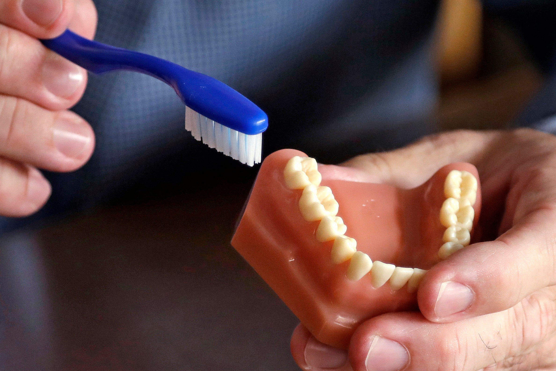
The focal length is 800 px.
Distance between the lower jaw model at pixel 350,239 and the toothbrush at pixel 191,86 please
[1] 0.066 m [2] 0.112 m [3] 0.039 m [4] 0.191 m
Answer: [1]
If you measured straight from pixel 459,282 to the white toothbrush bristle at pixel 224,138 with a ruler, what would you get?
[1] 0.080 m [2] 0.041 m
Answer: [1]
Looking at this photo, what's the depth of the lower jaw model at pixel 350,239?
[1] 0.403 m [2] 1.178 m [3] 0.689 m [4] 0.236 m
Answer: [4]
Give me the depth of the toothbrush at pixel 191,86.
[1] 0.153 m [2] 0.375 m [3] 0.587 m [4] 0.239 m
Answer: [4]
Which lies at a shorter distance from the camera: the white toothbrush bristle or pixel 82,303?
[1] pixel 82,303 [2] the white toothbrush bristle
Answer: [2]
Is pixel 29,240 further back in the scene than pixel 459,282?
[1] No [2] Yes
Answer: [2]
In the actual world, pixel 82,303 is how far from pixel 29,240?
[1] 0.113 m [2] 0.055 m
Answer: [2]
